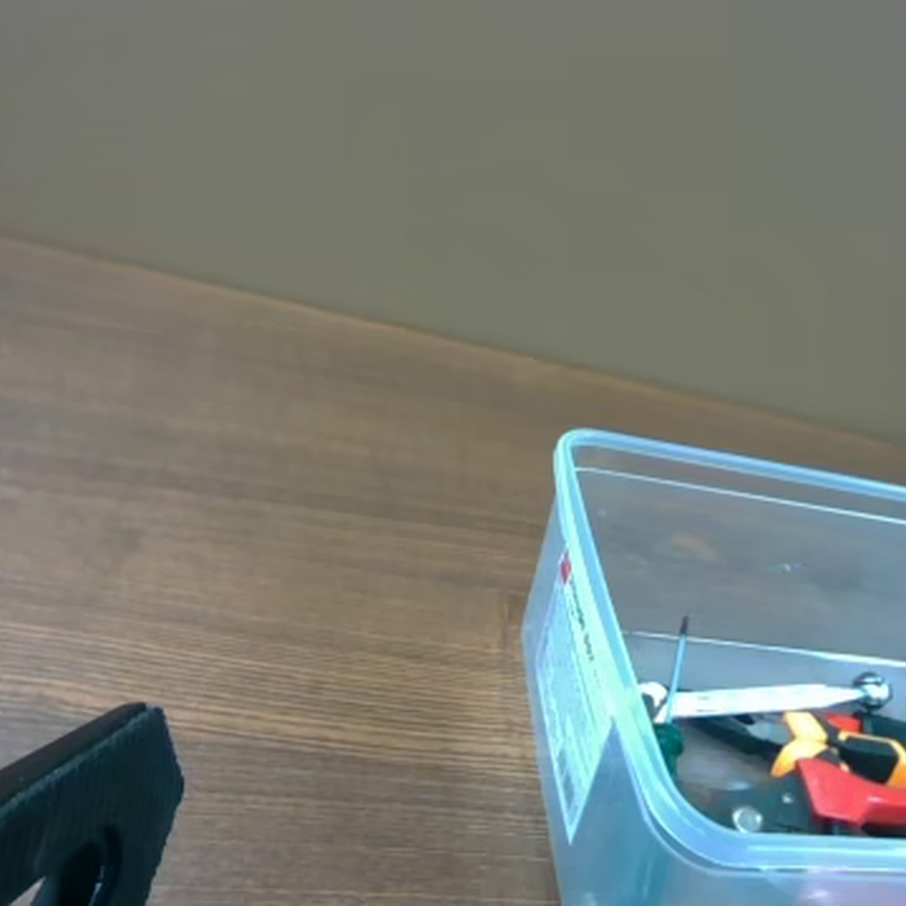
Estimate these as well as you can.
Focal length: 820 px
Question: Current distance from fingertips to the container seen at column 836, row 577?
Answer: 12.4 in away.

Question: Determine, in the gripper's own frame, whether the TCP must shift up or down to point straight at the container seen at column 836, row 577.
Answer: The gripper should go down.

